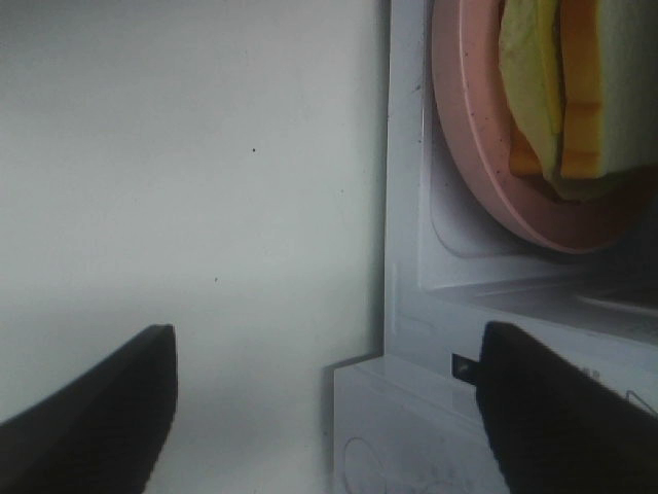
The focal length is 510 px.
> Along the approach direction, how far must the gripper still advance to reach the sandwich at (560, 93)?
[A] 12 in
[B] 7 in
[B] 7 in
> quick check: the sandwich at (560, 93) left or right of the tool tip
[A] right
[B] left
[A] right
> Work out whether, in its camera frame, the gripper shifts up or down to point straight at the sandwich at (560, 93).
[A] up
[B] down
[A] up
